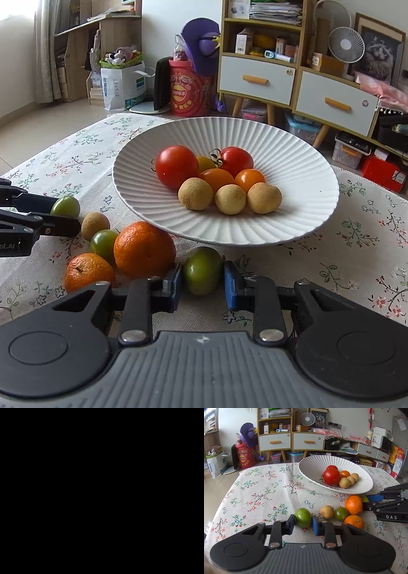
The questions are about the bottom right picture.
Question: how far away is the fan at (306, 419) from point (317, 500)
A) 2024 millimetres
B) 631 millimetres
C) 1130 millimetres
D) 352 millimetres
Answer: C

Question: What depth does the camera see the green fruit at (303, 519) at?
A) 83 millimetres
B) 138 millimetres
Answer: B

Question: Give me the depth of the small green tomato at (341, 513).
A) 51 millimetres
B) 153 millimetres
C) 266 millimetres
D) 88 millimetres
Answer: B

